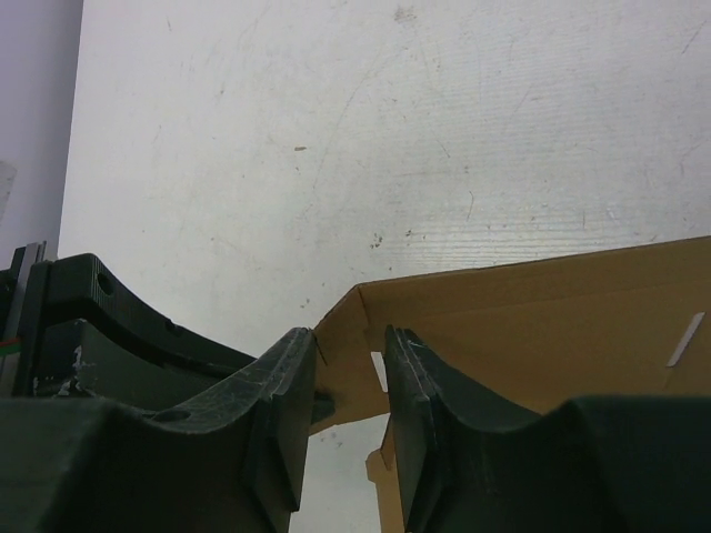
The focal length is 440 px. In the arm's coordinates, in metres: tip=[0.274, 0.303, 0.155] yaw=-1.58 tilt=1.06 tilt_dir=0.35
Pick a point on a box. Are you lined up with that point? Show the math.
Box: pixel (549, 332)
Where the gripper would land if lowered vertically: (348, 319)
Gap right in the image: about 0.059 m
Gap up in the image: about -0.004 m
Image right, in the arm's axes = (cos(yaw), sin(yaw)) = (cos(-1.58), sin(-1.58)) = (-0.009, -1.000)
Image up, in the arm's axes = (-sin(yaw), cos(yaw)) = (1.000, -0.009)
Move = gap right * image right + gap up * image up = 0.059 * (-0.009, -1.000) + (-0.004) * (1.000, -0.009) = (-0.005, -0.059) m
Target = tip + move = (0.274, 0.303) + (-0.005, -0.059) = (0.269, 0.244) m
Distance to move = sqrt((-0.005)^2 + (-0.059)^2) = 0.059 m
Lined up (within 0.02 m)? 0.059 >= 0.02, so no
